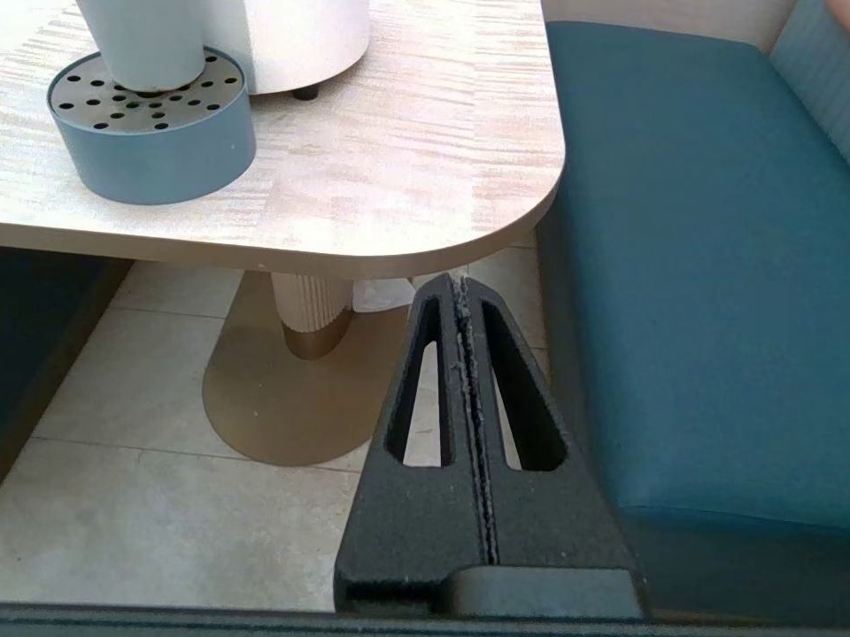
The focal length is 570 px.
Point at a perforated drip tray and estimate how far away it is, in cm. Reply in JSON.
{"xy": [158, 144], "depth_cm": 33.1}
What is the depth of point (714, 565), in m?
0.629
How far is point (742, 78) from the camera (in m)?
1.086
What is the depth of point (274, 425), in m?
1.089
